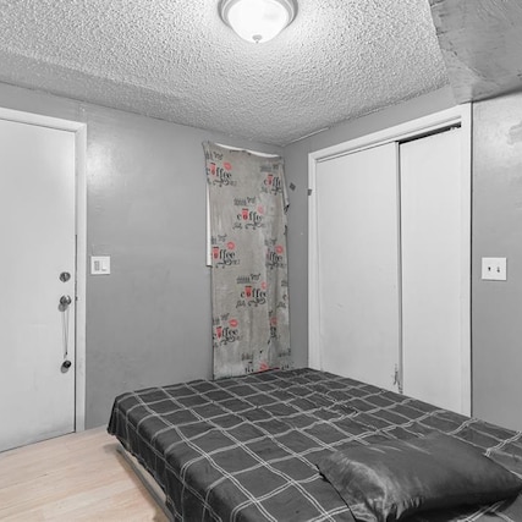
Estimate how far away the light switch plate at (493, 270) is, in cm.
215.6
